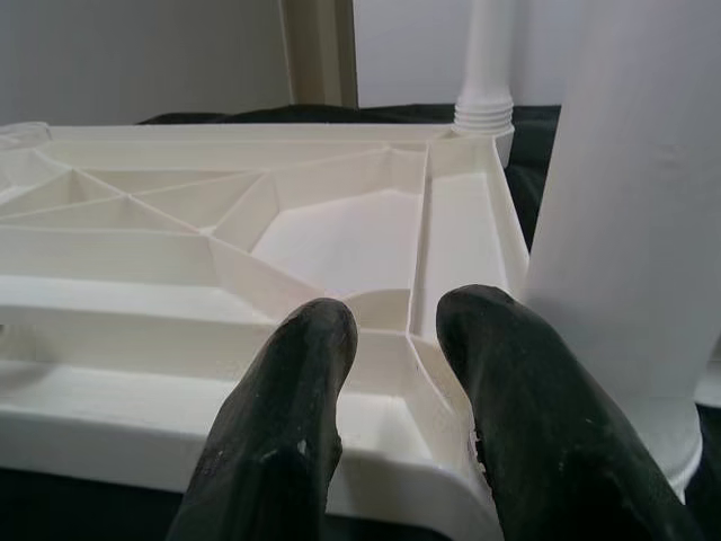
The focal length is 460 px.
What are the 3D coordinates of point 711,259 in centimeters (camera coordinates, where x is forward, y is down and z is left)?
(8.7, -0.1, -6.7)

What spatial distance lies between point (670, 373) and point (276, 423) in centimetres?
8.8

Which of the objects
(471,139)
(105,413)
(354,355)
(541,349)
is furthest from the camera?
(471,139)

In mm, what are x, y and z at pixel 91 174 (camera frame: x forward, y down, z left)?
(324, -63, 192)

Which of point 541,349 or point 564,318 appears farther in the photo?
point 564,318

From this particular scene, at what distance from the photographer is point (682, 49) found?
0.075m

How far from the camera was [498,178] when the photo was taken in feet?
0.981

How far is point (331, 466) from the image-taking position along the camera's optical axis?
0.224ft

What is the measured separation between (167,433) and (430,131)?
0.291 metres

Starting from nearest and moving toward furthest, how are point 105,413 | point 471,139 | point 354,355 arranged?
point 354,355 < point 105,413 < point 471,139

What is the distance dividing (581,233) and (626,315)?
0.064ft

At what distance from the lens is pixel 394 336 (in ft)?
0.449

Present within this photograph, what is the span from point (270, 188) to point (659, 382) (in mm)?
259

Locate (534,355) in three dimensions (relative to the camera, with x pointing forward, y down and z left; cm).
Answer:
(6.8, 1.4, -2.6)

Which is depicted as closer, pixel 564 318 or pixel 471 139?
pixel 564 318

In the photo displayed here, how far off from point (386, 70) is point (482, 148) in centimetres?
28.3

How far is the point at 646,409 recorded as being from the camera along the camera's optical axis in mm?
105

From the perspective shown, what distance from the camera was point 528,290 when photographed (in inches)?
4.26

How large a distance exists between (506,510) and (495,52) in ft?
1.112

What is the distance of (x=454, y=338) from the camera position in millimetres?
93

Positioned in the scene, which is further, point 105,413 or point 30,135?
point 30,135

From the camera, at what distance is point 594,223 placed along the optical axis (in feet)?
0.299

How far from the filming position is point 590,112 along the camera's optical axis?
0.288 ft
